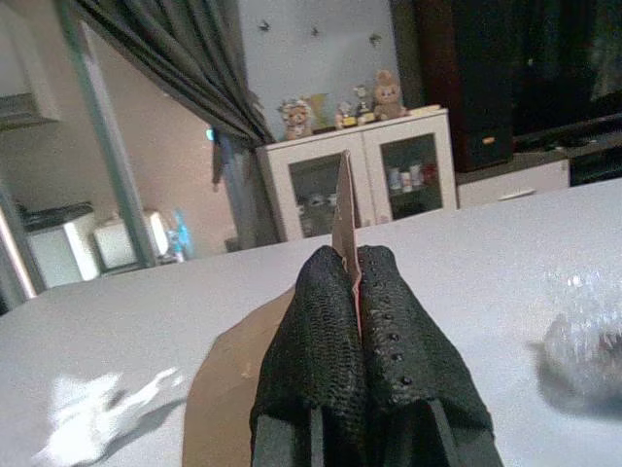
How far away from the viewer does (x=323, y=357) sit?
60 mm

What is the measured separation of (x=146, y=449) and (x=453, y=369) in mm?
292

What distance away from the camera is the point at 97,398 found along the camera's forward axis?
1.120 ft

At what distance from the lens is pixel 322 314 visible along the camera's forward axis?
0.220ft

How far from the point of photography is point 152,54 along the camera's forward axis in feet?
4.268

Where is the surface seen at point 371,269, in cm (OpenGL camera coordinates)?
(1.2, -0.8, -8.1)

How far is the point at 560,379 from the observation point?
26.3cm

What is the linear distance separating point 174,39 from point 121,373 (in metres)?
1.270

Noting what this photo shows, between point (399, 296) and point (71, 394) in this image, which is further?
point (71, 394)

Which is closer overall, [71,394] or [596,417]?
[596,417]

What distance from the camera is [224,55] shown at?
1.366m

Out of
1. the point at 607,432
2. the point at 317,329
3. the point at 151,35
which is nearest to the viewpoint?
the point at 317,329

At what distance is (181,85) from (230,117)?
195 mm

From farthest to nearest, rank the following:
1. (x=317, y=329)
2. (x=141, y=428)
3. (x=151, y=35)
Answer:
(x=151, y=35)
(x=141, y=428)
(x=317, y=329)

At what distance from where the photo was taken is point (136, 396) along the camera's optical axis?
13.22 inches

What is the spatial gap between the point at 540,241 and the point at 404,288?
20.12 inches

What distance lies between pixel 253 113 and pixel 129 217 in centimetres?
60.5

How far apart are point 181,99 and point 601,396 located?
139.6 centimetres

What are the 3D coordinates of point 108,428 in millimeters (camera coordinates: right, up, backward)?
(-159, -151, -302)

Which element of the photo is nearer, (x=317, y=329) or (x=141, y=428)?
(x=317, y=329)

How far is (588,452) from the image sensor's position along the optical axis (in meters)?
0.211

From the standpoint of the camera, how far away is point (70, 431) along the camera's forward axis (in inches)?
12.02

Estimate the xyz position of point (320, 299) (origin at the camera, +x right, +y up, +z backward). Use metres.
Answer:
(0.001, -0.012, -0.071)
